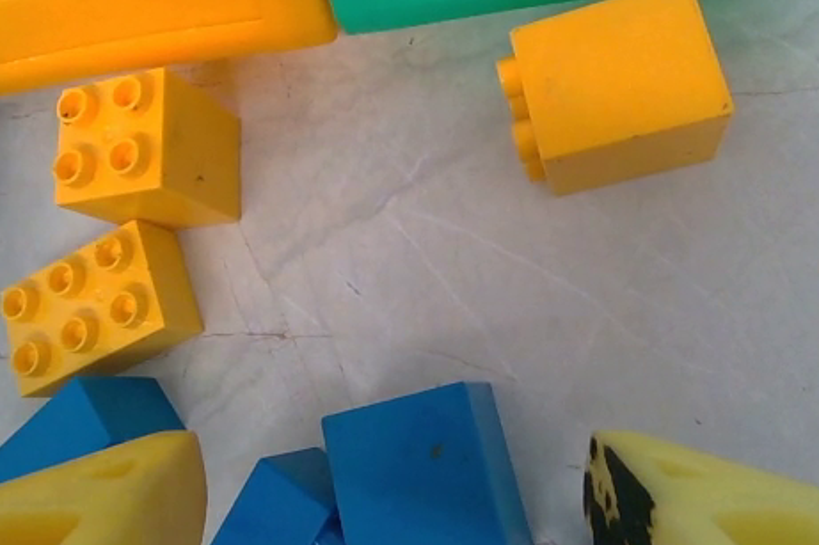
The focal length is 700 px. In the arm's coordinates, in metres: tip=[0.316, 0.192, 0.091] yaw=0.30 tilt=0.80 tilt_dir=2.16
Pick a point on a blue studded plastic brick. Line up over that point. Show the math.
Blue studded plastic brick: at (418, 496)
Where the gripper would land: (462, 452)
Error right in the image: about -0.010 m
Error up in the image: about -0.008 m
Image right, in the arm's axes = (cos(yaw), sin(yaw)) = (cos(0.30), sin(0.30)) = (0.955, 0.296)
Image up, in the arm's axes = (-sin(yaw), cos(yaw)) = (-0.296, 0.955)
Move = error right * image right + error up * image up = -0.010 * (0.955, 0.296) + (-0.008) * (-0.296, 0.955) = (-0.007, -0.011) m
Target = tip + move = (0.316, 0.192) + (-0.007, -0.011) = (0.309, 0.181) m
Distance to move = sqrt((-0.007)^2 + (-0.011)^2) = 0.013 m
Lined up to begin with (within 0.02 m)? 0.013 < 0.02, so yes
